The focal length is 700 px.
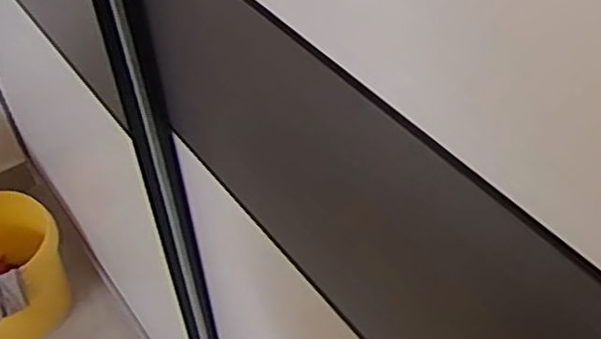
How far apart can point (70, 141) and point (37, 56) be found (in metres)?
0.26

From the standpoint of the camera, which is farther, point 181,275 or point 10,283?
point 10,283

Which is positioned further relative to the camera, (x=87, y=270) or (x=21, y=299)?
(x=87, y=270)

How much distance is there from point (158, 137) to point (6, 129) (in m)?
0.81

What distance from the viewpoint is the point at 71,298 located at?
1470 millimetres

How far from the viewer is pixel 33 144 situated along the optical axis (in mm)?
1373

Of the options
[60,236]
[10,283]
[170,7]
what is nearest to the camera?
[170,7]

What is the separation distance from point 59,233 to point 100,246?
0.359ft

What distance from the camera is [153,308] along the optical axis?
1.51 meters

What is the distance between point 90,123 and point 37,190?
39.6cm

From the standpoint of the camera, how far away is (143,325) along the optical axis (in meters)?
1.51

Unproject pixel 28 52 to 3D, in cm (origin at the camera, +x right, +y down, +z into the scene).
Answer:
(-43.8, -18.8, 112.8)

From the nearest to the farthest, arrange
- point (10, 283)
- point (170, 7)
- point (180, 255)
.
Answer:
1. point (170, 7)
2. point (180, 255)
3. point (10, 283)

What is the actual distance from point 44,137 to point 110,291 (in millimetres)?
366

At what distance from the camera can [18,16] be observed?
103.2cm

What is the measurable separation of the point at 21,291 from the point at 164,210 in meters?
0.62

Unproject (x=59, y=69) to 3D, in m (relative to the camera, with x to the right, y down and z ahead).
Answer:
(-0.409, -0.169, 1.189)

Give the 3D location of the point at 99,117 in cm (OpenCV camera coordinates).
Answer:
(-37.9, -9.8, 132.0)

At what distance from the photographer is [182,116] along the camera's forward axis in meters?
0.74

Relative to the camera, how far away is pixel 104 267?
1488mm

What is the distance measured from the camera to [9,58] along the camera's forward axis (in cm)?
114.5

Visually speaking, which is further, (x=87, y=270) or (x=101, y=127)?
(x=87, y=270)

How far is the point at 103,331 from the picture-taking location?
58.25 inches
